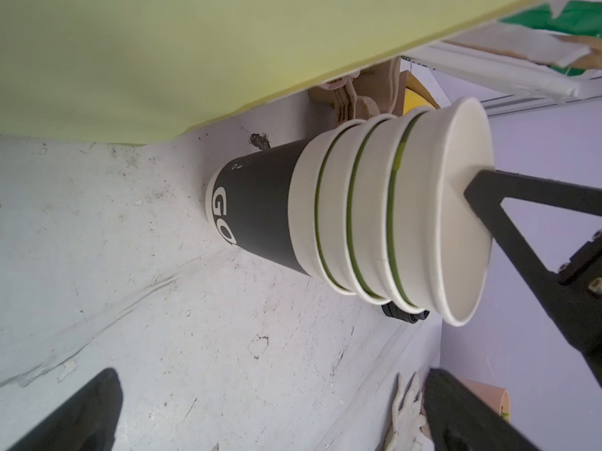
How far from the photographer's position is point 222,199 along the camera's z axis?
193mm

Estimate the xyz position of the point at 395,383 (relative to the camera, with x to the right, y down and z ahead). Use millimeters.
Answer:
(151, 240, 518)

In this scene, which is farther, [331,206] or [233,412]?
[233,412]

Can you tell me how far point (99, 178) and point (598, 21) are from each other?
0.891 ft

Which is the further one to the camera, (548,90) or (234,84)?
(548,90)

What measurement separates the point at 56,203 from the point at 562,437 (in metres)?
0.876

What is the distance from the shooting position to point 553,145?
0.680 m

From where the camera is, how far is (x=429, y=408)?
0.099 meters

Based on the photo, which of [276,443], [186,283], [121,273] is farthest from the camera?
[276,443]

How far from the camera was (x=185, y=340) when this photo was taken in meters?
0.222

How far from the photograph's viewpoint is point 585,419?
2.028 ft

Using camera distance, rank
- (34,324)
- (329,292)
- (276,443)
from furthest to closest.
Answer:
(329,292)
(276,443)
(34,324)

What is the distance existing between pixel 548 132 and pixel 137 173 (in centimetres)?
81.8

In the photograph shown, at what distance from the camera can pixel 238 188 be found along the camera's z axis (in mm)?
179

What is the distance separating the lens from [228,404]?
0.839 ft

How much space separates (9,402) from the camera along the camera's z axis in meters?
0.147

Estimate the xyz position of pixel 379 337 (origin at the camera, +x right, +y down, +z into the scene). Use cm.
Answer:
(11.3, 15.4, 46.7)

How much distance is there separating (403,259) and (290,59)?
77mm

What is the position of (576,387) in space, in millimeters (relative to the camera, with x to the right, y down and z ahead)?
(513, 283, 627)

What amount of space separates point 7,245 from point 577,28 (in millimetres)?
300

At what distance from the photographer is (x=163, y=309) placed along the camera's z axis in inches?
8.18

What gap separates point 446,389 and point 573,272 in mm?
117
